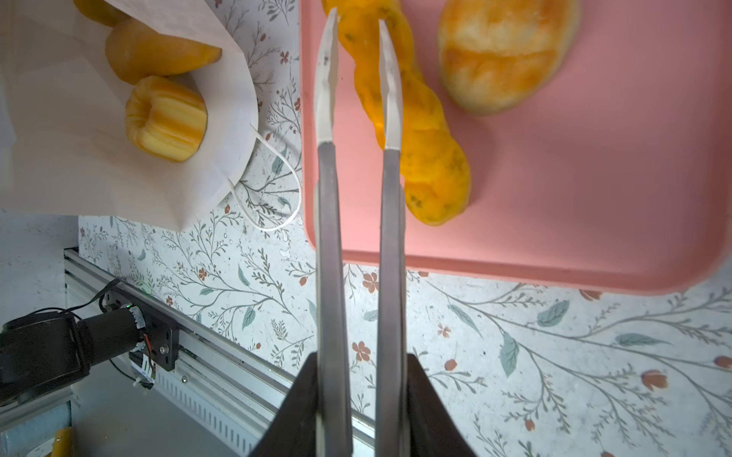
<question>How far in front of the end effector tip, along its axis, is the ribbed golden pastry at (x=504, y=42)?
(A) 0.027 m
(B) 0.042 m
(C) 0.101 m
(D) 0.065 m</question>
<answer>(C) 0.101 m</answer>
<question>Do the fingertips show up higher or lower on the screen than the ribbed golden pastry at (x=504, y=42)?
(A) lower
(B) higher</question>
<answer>(A) lower</answer>
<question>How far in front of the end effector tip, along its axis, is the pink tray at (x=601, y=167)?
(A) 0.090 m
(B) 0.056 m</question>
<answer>(A) 0.090 m</answer>
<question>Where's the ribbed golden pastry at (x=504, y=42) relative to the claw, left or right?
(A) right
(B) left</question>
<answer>(A) right</answer>
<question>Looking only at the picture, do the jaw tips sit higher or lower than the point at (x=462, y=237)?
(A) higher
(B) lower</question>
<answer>(B) lower</answer>
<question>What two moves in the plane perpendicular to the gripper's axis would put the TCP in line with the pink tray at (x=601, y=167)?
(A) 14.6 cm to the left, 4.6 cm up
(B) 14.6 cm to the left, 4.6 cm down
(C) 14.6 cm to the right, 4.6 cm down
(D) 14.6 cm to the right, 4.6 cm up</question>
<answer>(D) 14.6 cm to the right, 4.6 cm up</answer>
